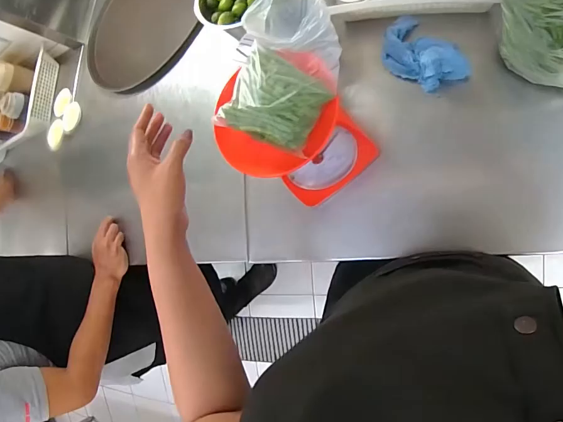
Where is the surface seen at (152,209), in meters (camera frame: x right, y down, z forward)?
(-0.140, -0.004, 0.398)

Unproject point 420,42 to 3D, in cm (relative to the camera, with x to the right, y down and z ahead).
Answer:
(19.6, -26.7, 53.1)

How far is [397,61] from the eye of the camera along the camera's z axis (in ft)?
1.78

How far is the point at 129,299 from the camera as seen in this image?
79.9cm

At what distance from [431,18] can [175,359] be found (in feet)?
2.05

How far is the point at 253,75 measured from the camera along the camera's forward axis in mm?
452

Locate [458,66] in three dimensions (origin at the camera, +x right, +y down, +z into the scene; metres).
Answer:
(0.243, -0.219, 0.494)

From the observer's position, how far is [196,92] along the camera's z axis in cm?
73.0

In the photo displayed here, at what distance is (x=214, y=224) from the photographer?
0.69 m

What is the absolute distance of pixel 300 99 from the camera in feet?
1.44

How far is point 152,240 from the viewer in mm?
401

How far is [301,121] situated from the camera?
43.9 cm

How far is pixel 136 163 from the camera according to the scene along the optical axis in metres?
0.40

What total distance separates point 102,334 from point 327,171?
549mm
